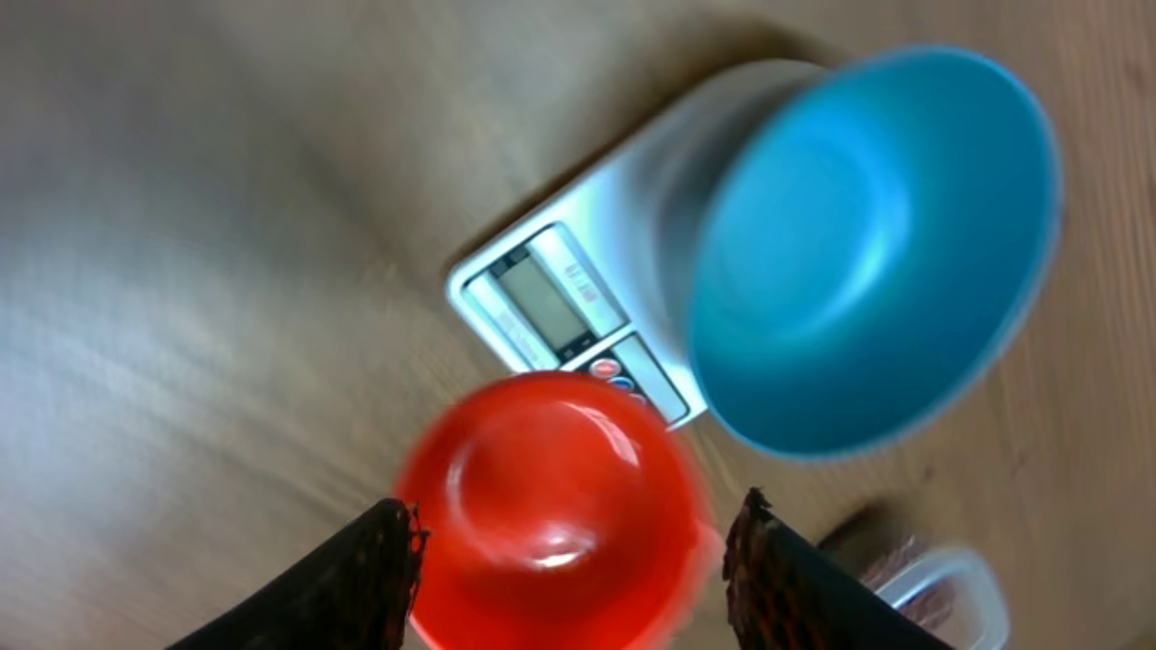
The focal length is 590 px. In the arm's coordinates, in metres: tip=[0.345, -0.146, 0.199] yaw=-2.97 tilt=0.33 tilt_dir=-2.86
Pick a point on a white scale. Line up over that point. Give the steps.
White scale: pixel (568, 291)
Spot straight below the gripper: (532, 441)
Gap right in the image ~ 0.058 m
Gap up in the image ~ -0.030 m, ignoring height (the point only appears above the landing spot because of the viewpoint)
Image right, in the arm's axes = (cos(yaw), sin(yaw)) = (cos(-2.97), sin(-2.97)) = (-0.985, -0.171)
Image up, in the arm's axes = (-sin(yaw), cos(yaw)) = (0.171, -0.985)
Move = gap right * image right + gap up * image up = 0.058 * (-0.985, -0.171) + (-0.030) * (0.171, -0.985) = (-0.062, 0.020) m
Target = tip + move = (0.345, -0.146) + (-0.062, 0.020) = (0.283, -0.126) m
Distance to move = sqrt((-0.062)**2 + 0.020**2) = 0.065 m
Lined up to begin with (within 0.02 m)? 0.065 >= 0.02, so no
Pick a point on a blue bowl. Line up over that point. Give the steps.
Blue bowl: pixel (880, 233)
Spot straight below the gripper: (532, 441)
Gap right in the image ~ 0.212 m
Gap up in the image ~ -0.005 m, ignoring height (the point only appears above the landing spot because of the viewpoint)
Image right, in the arm's axes = (cos(yaw), sin(yaw)) = (cos(-2.97), sin(-2.97)) = (-0.985, -0.171)
Image up, in the arm's axes = (-sin(yaw), cos(yaw)) = (0.171, -0.985)
Move = gap right * image right + gap up * image up = 0.212 * (-0.985, -0.171) + (-0.005) * (0.171, -0.985) = (-0.210, -0.031) m
Target = tip + move = (0.345, -0.146) + (-0.210, -0.031) = (0.135, -0.177) m
Distance to move = sqrt((-0.210)**2 + (-0.031)**2) = 0.212 m
Lined up to begin with (within 0.02 m)? 0.212 >= 0.02, so no
